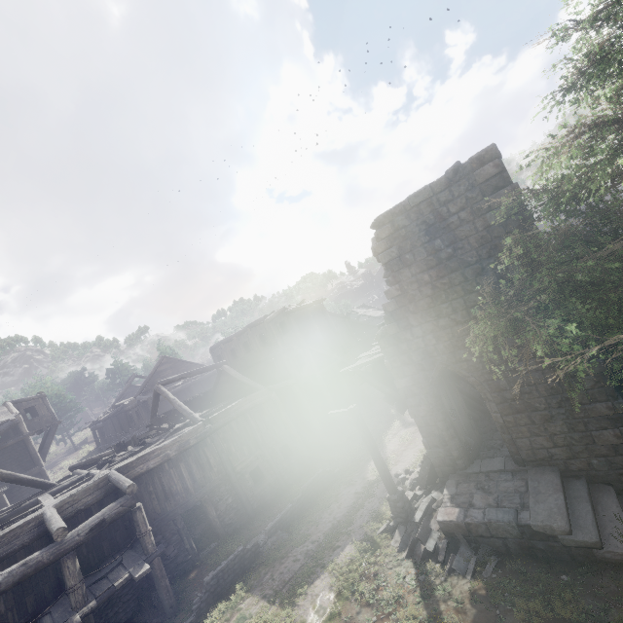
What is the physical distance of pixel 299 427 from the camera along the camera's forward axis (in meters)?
27.1

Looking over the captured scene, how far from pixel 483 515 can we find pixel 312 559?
6.44 meters

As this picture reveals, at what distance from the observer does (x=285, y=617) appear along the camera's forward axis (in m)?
9.54

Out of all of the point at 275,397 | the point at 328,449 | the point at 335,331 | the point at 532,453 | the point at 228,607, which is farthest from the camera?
the point at 335,331

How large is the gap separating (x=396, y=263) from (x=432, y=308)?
6.51ft

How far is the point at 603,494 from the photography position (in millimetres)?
8930

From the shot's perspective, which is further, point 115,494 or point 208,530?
point 208,530

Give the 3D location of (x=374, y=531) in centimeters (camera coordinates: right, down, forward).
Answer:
(236, 826, 1173)

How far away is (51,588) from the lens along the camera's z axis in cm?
1152

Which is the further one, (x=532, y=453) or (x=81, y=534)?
(x=81, y=534)

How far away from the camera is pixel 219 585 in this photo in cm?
1188

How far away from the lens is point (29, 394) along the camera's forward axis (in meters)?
47.8

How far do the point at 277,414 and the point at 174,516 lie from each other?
7.72 m

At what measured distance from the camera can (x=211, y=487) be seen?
53.2 feet

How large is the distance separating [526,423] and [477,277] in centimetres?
496

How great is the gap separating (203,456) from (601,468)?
16368 millimetres

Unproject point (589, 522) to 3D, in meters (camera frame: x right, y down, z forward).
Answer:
(7.14, 5.41, 8.00)

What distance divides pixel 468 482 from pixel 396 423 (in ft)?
35.5

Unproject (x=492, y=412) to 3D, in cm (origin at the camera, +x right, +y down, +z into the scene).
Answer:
(612, 342, 1056)

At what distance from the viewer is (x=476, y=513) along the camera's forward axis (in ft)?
31.1

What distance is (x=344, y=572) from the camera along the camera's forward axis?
34.2 feet

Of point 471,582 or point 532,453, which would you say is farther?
point 532,453

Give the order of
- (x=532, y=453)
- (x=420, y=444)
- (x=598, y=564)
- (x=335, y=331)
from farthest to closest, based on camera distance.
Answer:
(x=335, y=331) > (x=420, y=444) > (x=532, y=453) > (x=598, y=564)
